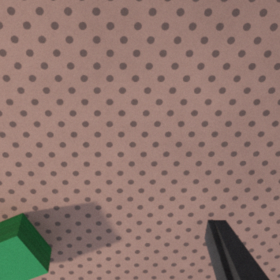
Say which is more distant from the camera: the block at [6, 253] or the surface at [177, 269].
surface at [177, 269]
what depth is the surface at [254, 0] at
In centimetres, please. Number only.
20.4
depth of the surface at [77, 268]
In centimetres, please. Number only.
29.2
